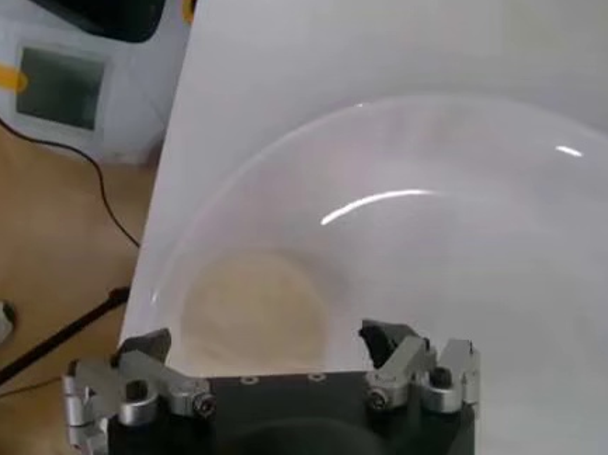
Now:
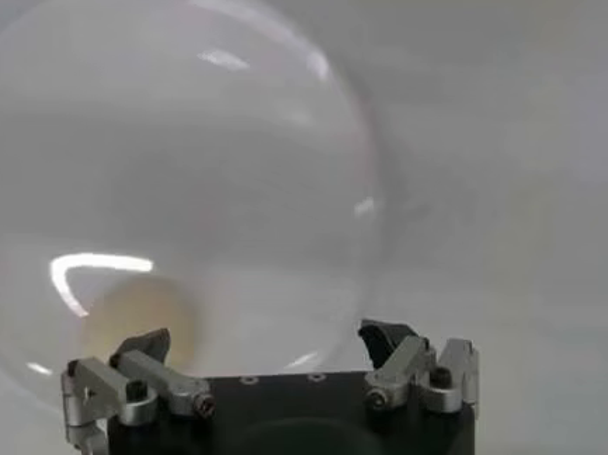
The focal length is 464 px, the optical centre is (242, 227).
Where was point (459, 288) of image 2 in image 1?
out of view
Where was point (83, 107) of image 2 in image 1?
[329, 242]
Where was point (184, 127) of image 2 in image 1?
[456, 277]
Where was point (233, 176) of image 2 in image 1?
[517, 349]
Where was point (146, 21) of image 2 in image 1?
[425, 141]
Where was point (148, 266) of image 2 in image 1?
hidden
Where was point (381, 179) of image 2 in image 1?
out of view
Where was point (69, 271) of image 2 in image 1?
hidden
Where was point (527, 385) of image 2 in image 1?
out of view
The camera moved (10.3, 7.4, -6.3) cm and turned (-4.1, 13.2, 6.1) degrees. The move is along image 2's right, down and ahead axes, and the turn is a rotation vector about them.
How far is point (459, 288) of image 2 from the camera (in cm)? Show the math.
In image 1: out of view, so can't triangulate
Estimated depth ≈ 38.4 cm
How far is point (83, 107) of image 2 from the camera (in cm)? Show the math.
In image 1: (329, 242)
Lens distortion: small
Corrected for the turn = (329, 242) rotated by (4.1, -13.2, -6.1) degrees = (221, 205)
Shift in x = 221 − 83 = 138 px
Pixels from centre = 221 − 242 = -21 px
Depth = (focal length × move right − pixels from centre × move ahead) ÷ shift = (464 × 10.3 − (-21) × (-6.3)) ÷ 138 = (4779.2 − 132.3) ÷ 138 = 4646.9 ÷ 138 = 33.7 cm
